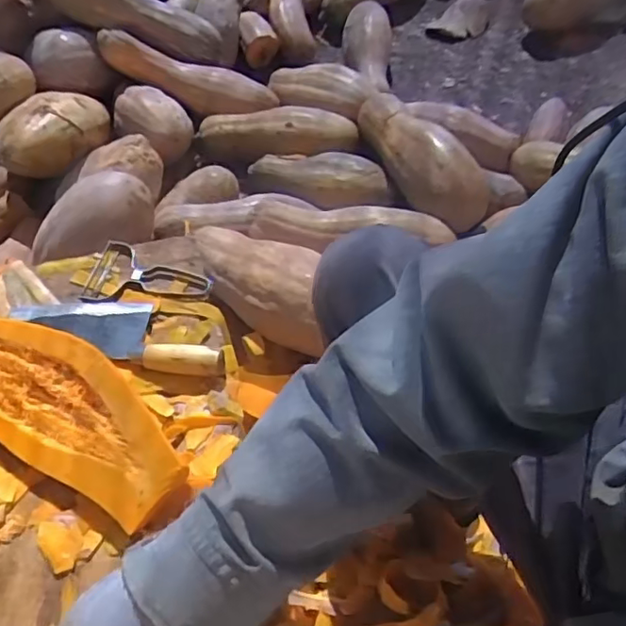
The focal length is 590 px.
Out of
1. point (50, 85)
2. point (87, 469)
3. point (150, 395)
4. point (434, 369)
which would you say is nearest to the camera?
point (434, 369)

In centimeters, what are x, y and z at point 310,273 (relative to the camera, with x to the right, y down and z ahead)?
(-0.3, -5.0, 75.0)

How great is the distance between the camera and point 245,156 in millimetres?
1062

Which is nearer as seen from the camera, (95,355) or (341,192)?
(95,355)

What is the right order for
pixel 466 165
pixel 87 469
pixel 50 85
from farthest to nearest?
1. pixel 50 85
2. pixel 466 165
3. pixel 87 469

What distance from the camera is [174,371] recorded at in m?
0.60

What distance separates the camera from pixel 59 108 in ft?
3.16

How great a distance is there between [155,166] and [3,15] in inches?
16.64

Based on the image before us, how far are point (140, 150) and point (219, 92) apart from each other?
224mm

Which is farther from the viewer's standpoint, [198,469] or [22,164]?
[22,164]

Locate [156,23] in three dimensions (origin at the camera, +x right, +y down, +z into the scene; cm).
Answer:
(-27.8, -51.6, 104.2)

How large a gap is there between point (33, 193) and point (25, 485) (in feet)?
2.22

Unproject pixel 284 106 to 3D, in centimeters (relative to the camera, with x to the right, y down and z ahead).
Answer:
(-5.2, -37.3, 105.6)

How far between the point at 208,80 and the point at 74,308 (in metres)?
0.58

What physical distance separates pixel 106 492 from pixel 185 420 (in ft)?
0.32

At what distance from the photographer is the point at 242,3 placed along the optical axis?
3.631 ft

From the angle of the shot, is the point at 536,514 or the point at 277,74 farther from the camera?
the point at 277,74

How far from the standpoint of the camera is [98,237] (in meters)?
0.84

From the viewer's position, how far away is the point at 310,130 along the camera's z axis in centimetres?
103.4

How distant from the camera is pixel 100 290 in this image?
690 mm

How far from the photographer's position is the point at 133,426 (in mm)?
513

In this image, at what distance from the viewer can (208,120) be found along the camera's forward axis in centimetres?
107.8

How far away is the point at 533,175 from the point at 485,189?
0.09 m
